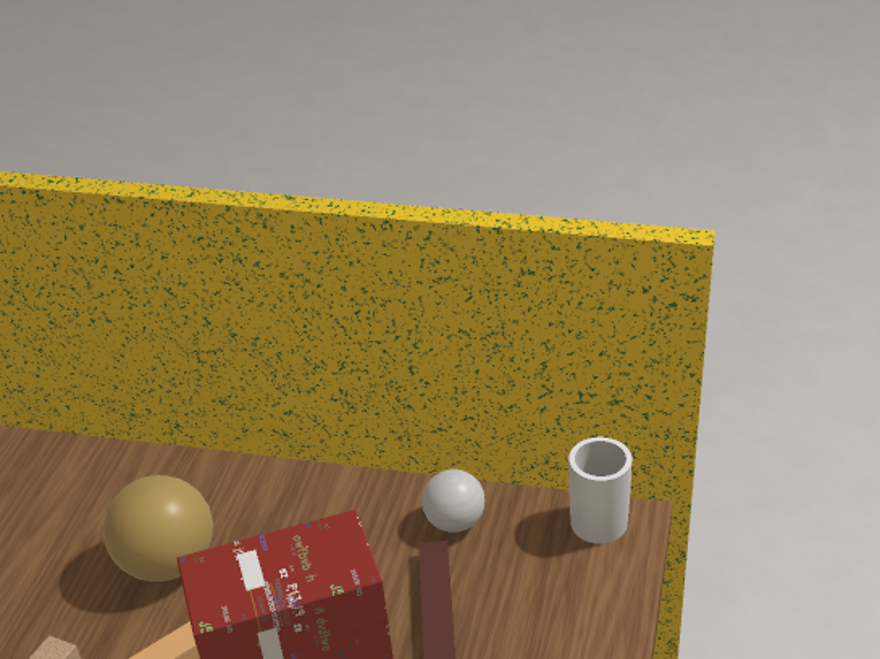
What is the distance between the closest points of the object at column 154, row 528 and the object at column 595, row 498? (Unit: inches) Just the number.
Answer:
9.4
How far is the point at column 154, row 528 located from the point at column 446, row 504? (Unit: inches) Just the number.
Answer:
7.4
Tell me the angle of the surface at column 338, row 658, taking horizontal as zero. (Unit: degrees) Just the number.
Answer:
90
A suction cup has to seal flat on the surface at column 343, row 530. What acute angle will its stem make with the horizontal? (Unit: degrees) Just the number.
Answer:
90
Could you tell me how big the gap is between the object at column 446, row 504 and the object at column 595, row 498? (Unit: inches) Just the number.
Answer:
2.3
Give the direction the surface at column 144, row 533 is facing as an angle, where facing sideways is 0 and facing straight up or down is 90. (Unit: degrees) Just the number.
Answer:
40
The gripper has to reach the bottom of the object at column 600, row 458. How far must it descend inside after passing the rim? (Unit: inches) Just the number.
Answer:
2.3
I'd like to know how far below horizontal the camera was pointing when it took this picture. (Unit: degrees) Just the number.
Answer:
38
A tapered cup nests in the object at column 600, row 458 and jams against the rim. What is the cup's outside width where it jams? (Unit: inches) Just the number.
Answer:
1.3
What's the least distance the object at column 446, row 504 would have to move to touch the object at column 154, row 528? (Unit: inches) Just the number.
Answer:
5.5
